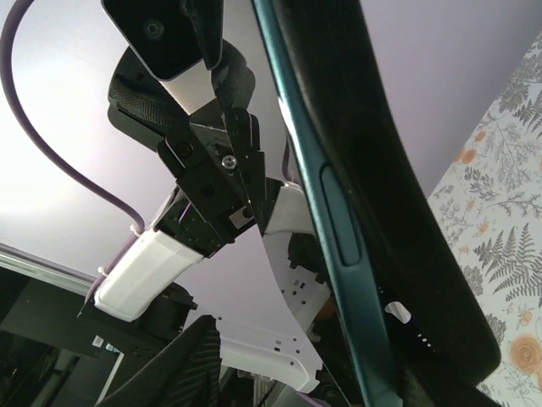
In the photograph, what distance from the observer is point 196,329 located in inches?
3.25

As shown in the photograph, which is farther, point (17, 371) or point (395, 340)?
point (17, 371)

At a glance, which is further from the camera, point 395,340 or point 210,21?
point 210,21

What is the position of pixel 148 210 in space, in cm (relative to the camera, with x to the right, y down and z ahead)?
(-24.8, 1.5, 75.9)

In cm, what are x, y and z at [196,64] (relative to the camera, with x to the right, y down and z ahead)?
(-3.4, -6.4, 16.9)

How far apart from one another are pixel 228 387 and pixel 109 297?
1.204m

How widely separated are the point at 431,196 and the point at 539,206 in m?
0.243

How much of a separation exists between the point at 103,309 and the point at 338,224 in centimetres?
42.8

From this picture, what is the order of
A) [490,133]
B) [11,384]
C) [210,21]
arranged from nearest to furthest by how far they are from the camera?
[210,21]
[490,133]
[11,384]

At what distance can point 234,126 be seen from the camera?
0.141m

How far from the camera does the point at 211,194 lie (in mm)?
186

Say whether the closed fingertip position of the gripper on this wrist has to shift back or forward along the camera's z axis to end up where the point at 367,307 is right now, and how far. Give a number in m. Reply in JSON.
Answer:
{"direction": "back", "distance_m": 0.024}

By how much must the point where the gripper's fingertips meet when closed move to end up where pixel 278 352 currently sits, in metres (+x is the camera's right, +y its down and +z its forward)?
(0.003, 0.168, 0.400)

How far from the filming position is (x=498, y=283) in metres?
0.457

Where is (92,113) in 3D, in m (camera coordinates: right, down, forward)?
(-0.322, -0.164, 0.679)

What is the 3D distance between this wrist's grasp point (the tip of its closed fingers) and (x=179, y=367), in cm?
3.7

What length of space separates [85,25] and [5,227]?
448 mm

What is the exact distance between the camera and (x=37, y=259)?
806 mm

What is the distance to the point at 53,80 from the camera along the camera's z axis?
655 mm

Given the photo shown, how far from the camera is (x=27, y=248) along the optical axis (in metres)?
0.798

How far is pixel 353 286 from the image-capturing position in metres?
0.070

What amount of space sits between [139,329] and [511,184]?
1.789ft

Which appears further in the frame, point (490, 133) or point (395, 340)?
point (490, 133)

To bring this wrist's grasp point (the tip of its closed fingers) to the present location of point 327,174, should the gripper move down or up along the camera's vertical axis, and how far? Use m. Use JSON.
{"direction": "up", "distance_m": 0.040}

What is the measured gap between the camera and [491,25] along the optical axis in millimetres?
626

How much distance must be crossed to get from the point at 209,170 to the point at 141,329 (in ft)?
1.153

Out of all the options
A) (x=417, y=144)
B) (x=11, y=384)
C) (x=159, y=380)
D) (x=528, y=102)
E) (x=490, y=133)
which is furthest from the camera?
(x=11, y=384)
